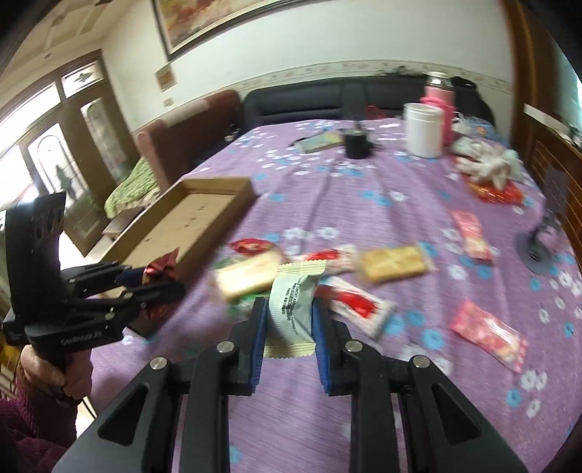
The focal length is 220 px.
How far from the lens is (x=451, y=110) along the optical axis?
0.35m

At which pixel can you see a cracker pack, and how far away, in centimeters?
(395, 264), 21.7 centimeters

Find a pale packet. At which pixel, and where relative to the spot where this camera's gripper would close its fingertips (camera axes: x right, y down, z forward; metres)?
(293, 306), offset (0.001, -0.005, -0.019)

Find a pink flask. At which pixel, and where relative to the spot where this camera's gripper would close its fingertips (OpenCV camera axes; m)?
(442, 106), offset (0.343, -0.347, 0.211)

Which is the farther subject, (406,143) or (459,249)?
(406,143)

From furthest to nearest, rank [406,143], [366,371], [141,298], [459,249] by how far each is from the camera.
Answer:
[406,143] → [459,249] → [141,298] → [366,371]

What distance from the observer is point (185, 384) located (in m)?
0.06

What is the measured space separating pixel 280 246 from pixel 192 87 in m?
2.41

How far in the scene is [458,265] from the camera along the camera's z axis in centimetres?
20.2

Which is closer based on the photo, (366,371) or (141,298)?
(366,371)

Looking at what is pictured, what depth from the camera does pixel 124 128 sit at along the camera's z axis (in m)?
2.32

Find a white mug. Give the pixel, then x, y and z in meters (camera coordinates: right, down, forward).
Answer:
[424,129], at (0.271, -0.230, 0.345)

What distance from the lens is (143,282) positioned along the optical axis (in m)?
0.17

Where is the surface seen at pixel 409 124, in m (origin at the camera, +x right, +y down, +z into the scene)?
(0.248, -0.248, 0.366)

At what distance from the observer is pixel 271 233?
0.31 metres

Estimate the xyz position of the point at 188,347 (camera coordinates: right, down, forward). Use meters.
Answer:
(-0.110, 0.112, 0.207)

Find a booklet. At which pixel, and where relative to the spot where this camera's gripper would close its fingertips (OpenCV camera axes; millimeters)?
[320,142], offset (77, -291, 385)

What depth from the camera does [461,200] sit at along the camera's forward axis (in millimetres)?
267

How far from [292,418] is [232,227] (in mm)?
275

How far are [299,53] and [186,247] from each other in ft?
5.78

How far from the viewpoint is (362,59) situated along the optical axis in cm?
113.5

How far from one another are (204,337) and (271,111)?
1.67 meters

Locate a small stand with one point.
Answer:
[533,253]
